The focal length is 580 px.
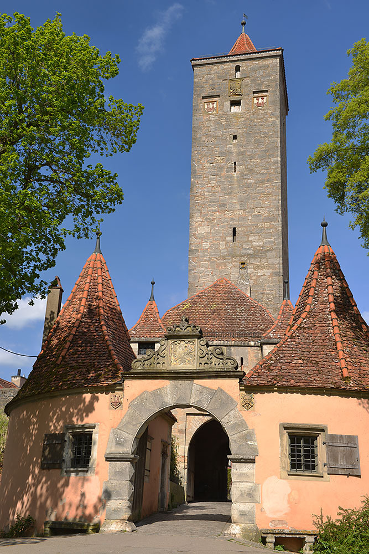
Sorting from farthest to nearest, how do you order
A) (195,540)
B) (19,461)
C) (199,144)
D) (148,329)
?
(199,144), (148,329), (19,461), (195,540)

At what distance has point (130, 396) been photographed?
495 inches

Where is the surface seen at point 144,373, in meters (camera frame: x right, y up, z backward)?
(-0.87, -2.09, -12.61)

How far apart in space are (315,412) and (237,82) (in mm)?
25675

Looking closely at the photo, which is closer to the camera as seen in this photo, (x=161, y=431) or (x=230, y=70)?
(x=161, y=431)

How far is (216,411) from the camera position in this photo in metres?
12.1

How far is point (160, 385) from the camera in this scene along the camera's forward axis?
41.4ft

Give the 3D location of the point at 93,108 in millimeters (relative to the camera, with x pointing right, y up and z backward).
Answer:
(-1953, 3625, -12461)

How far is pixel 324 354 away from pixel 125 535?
5582 mm

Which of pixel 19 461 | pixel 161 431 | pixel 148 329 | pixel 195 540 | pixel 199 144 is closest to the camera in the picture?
pixel 195 540

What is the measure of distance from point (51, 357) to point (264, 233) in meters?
17.8

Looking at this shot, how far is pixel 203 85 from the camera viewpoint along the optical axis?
34000 millimetres

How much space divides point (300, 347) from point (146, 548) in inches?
217

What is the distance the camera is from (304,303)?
14273 millimetres

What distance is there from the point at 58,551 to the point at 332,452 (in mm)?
5532

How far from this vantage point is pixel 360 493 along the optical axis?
11.3 meters

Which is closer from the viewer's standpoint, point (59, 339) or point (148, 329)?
point (59, 339)

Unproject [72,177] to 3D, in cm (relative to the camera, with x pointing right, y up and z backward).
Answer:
(-239, 214, -1240)

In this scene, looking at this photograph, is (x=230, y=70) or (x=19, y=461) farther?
(x=230, y=70)

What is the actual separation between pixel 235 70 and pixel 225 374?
25.9 metres

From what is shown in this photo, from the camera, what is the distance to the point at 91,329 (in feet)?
47.8

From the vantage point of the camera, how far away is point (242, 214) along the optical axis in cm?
3069

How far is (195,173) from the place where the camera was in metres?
32.2
